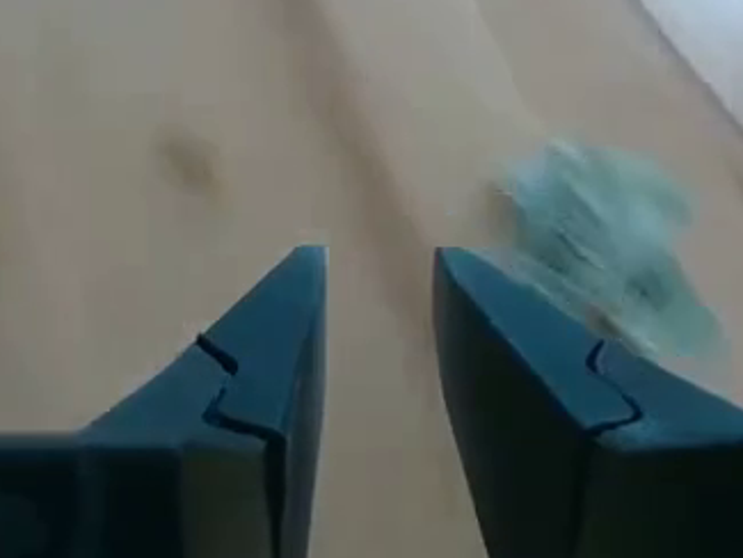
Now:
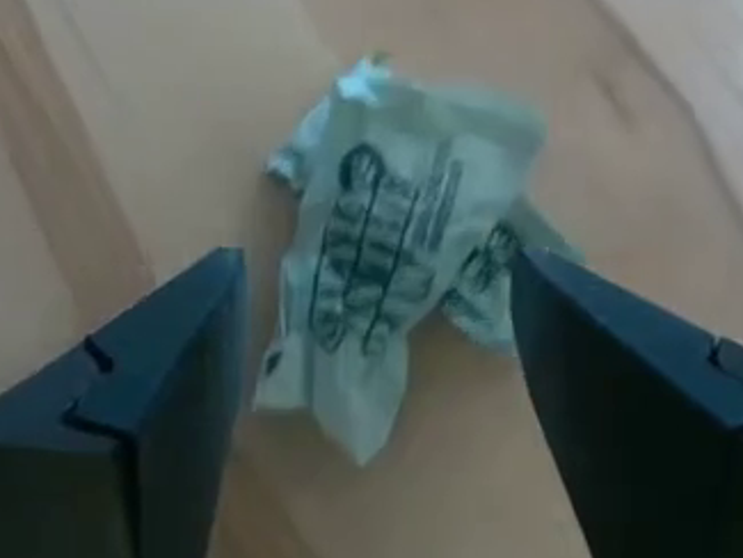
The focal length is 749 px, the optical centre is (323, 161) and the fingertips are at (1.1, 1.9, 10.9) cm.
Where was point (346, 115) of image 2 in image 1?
[558, 167]
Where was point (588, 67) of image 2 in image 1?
[728, 169]
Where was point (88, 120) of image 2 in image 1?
[390, 149]
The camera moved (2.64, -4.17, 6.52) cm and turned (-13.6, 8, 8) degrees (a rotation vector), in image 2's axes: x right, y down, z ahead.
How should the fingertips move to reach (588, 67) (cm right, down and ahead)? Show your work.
Same point in image 1: (728, 169)
Lens distortion: small
Without the rotation = (728, 169) rotated by (13.6, -8, -8) degrees = (598, -55)
Disparity in y = -55 - 67 = -122 px
Pixels from centre = -55 - 161 = -216 px
Depth = (focal length * move down - pixels from centre * move ahead) / disparity = (749 * (-4.17) - (-216) * 6.52) / (-122) = (-3123.33 - (-1408.32)) / (-122) = -1715.01 / (-122) = 14.1 cm
Right of the camera = (x - centre x) * depth / focal length = (588 - 323) * 14.1 / 749 = 5.0 cm
Down from the camera = (y - centre y) * depth / focal length = (67 - 161) * 14.1 / 749 = -1.8 cm
Offset = (right, down, depth) - fingertips = (5.0, -1.8, 14.1) - (1.1, 1.9, 10.9) = (3.9, -3.7, 3.2) cm
Between the fingers? no
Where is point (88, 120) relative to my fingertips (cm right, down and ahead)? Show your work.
Same point in image 1: (390, 149)
Lens distortion: small
Without the rotation = (390, 149) rotated by (13.6, -8, -8) degrees = (270, -35)
Disparity in x = 270 - 88 = 182 px
Pixels from centre = 270 - 323 = -53 px
Depth = (focal length * move right - pixels from centre * move ahead) / disparity = (749 * 2.64 - (-53) * 6.52) / 182 = (1977.36 - (-345.56)) / 182 = 2322.92 / 182 = 12.8 cm
Right of the camera = (x - centre x) * depth / focal length = (88 - 323) * 12.8 / 749 = -4.0 cm
Down from the camera = (y - centre y) * depth / focal length = (120 - 161) * 12.8 / 749 = -0.7 cm
Offset = (right, down, depth) - fingertips = (-4.0, -0.7, 12.8) - (1.1, 1.9, 10.9) = (-5.1, -2.6, 1.9) cm
Between the fingers? no
